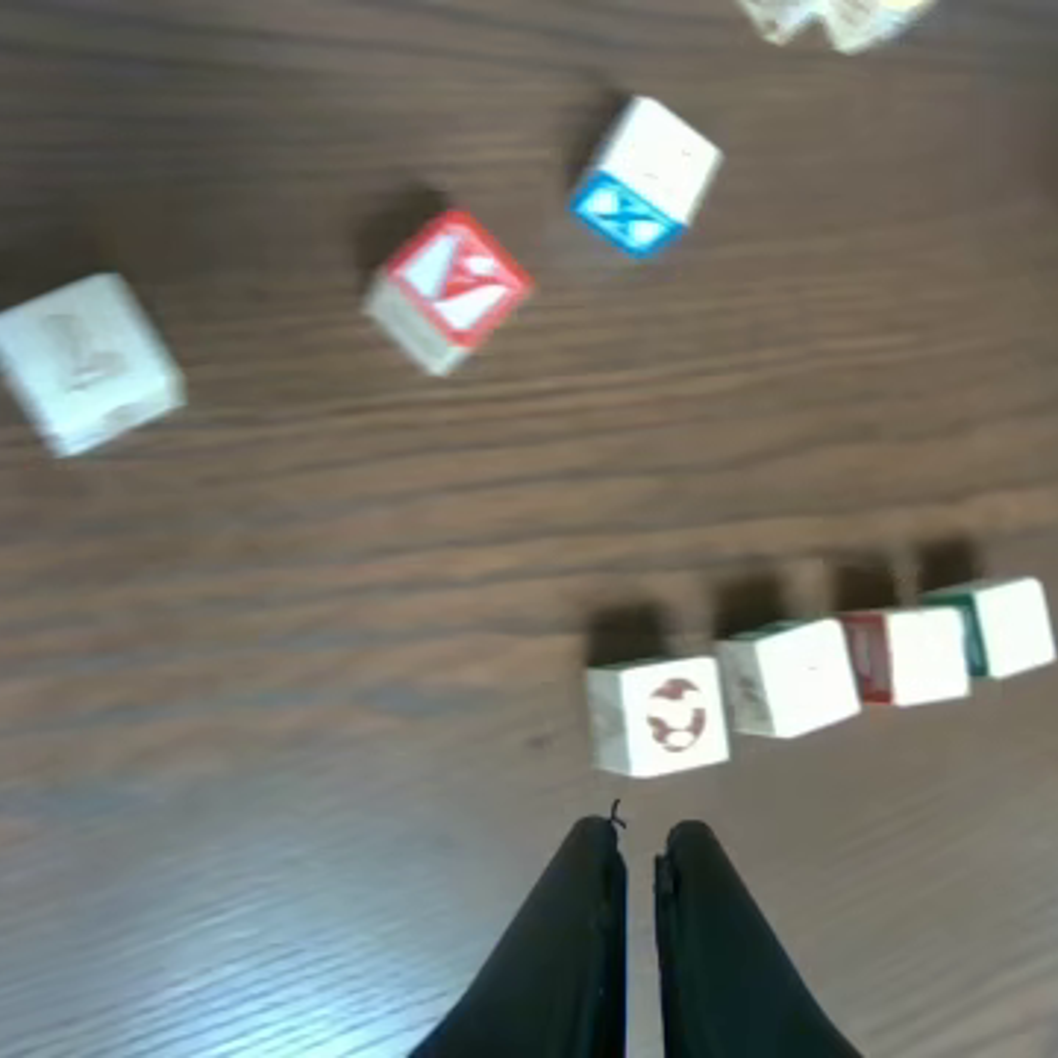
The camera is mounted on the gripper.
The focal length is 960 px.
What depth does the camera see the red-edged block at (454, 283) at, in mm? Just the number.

258

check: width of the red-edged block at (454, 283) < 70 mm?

Yes.

